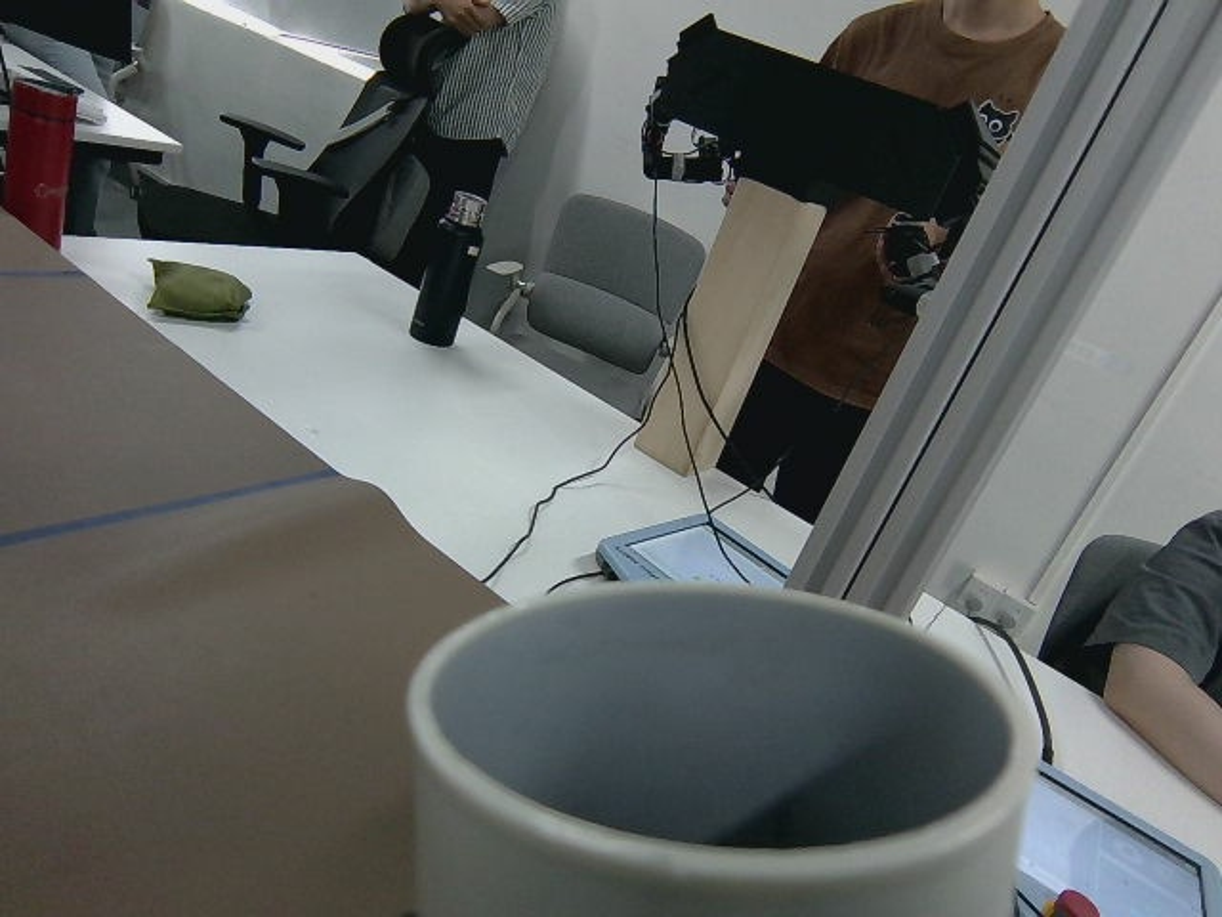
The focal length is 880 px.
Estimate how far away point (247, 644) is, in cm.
50.7
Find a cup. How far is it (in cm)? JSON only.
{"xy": [638, 749], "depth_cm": 15.6}
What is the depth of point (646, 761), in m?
0.156
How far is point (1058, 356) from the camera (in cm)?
39.7
